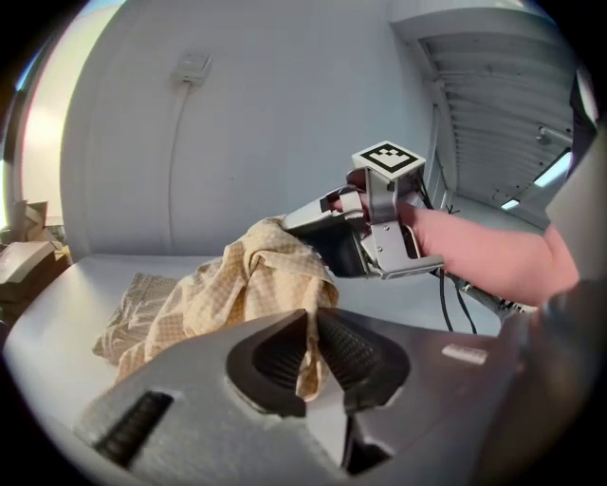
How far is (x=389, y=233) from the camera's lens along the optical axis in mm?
124

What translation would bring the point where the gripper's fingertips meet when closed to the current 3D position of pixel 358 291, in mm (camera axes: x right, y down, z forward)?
(111, 59, 195)

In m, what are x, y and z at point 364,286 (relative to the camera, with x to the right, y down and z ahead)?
(0.140, 0.106, 0.325)

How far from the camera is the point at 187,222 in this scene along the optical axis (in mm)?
335

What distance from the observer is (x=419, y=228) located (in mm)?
132

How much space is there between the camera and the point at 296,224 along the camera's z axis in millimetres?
169

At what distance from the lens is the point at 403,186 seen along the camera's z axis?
0.155 m

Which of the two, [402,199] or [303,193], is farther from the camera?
[303,193]

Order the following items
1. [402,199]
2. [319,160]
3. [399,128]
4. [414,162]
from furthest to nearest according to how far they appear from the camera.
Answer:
[399,128] → [319,160] → [402,199] → [414,162]

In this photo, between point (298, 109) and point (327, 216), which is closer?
point (327, 216)

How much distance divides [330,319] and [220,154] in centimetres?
45.2

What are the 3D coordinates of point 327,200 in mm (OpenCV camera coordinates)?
(24, -47, 158)

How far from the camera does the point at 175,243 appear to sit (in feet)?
1.088

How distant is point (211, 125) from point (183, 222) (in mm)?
277

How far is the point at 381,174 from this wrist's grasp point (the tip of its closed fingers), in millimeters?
140

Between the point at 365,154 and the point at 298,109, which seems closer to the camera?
the point at 365,154

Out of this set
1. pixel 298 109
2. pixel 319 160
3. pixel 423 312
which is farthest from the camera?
pixel 319 160

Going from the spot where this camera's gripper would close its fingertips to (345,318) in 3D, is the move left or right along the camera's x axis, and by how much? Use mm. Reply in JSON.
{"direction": "right", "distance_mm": 19}

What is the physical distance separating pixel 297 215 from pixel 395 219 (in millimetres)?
107

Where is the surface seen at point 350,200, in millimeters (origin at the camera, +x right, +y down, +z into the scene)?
(48, -46, 151)

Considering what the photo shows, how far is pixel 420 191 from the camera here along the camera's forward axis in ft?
0.517

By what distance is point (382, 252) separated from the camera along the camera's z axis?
0.122 m

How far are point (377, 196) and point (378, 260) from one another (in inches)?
2.34

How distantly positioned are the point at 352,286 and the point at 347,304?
58 mm

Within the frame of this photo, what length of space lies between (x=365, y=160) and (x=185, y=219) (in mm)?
448

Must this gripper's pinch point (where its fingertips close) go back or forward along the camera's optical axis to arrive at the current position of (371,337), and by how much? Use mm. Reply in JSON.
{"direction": "back", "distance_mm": 47}

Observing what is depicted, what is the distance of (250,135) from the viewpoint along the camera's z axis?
343 millimetres
